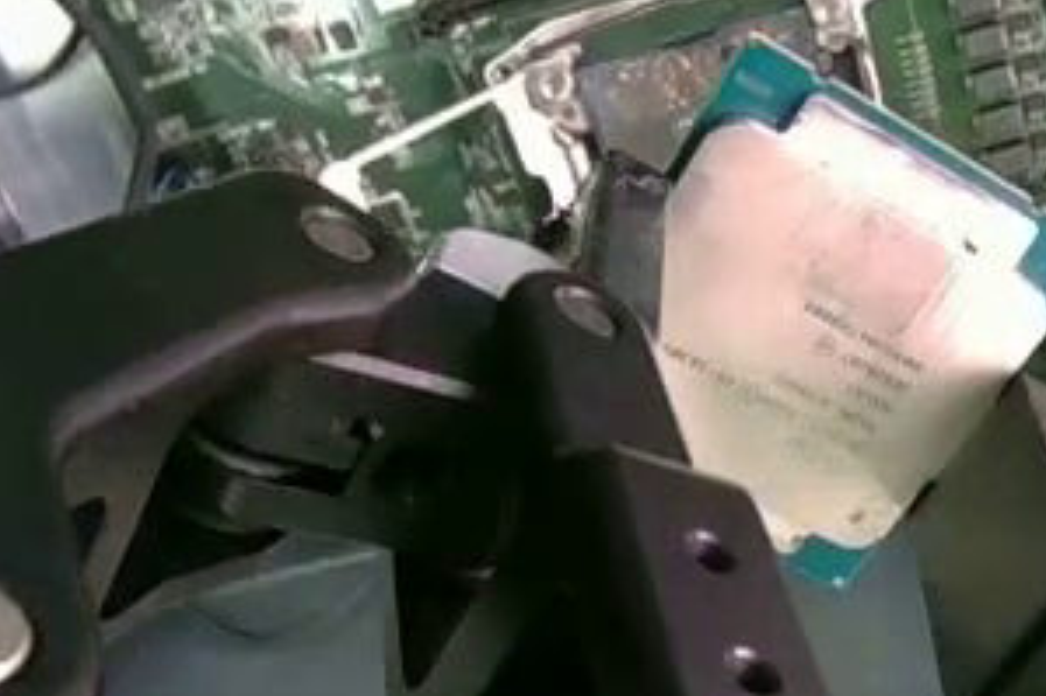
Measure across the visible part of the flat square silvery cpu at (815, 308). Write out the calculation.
Real size ≈ 4.2 cm
Edge pixels: (661, 210), (983, 415)
Apparent size = √((983 − 661)² + (415 − 210)²) = 382 px
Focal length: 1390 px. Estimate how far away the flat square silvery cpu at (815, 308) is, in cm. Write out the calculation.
Distance = focal length × real size ÷ apparent size = 1390 × 4.2 ÷ 382 = 15.3 cm
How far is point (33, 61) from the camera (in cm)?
35.6
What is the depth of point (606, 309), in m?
0.118
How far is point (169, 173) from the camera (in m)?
0.356
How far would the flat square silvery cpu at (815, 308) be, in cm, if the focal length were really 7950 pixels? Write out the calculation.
Distance = focal length × real size ÷ apparent size = 7950 × 4.2 ÷ 382 = 87.4 cm
